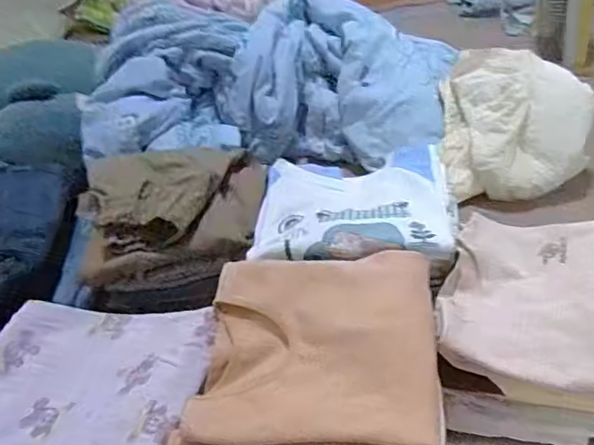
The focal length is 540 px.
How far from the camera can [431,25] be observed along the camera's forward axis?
159.5 centimetres

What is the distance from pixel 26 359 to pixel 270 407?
0.969 feet

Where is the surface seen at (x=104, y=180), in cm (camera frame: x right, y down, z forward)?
(-25.6, -5.9, 84.3)

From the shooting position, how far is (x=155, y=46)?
3.539ft

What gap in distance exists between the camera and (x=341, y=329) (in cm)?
56.1

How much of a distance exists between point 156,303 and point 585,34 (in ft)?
3.558

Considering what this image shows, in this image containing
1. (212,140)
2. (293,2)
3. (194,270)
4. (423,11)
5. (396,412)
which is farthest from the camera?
(423,11)

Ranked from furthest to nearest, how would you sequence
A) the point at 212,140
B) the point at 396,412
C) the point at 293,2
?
the point at 293,2
the point at 212,140
the point at 396,412

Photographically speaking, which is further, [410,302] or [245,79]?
[245,79]

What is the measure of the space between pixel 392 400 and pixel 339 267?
158mm

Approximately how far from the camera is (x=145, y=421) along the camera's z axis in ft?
1.826

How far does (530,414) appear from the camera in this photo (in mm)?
523

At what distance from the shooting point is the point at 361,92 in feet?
3.212

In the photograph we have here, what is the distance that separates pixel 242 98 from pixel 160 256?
43.9 centimetres

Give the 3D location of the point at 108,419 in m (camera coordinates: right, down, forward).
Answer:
(-0.175, 0.192, 0.579)

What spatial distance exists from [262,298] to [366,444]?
186 mm

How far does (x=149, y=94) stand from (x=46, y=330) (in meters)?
0.496

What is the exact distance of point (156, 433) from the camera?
0.547m

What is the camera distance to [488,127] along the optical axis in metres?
0.839

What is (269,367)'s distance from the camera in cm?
55.6

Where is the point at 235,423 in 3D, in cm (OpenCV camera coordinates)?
(-4.9, 17.6, 49.5)

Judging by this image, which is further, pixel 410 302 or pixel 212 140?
pixel 212 140
